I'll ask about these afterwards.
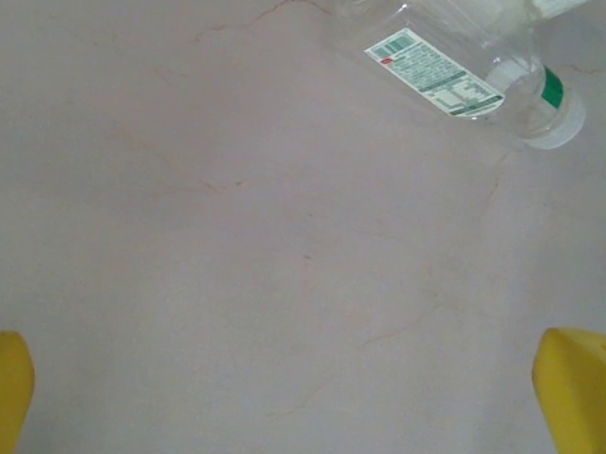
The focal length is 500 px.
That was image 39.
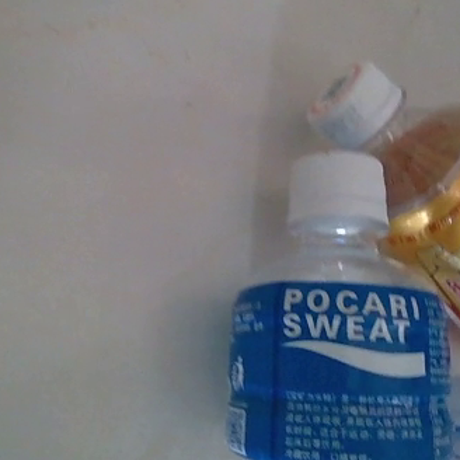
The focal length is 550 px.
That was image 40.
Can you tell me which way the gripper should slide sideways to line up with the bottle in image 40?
right
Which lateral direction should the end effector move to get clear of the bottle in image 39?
left
